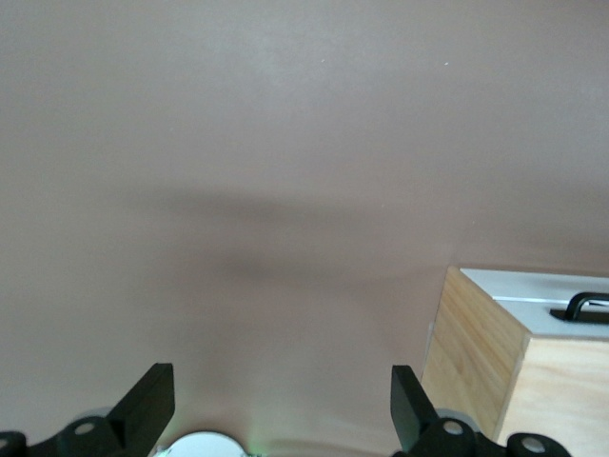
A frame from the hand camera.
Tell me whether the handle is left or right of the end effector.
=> Right.
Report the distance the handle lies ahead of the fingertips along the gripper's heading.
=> 10.2in.
